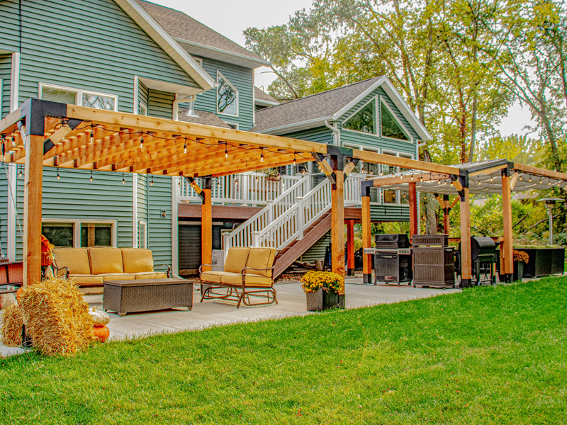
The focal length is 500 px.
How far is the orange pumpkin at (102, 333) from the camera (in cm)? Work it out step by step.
Edges: (101, 326), (101, 342)
Actual size ≈ 17.7 cm
Apparent size = 342 - 326 = 16 px
Depth = focal length · actual size / apparent size = 500 · 17.7 / 16 = 553.1 cm
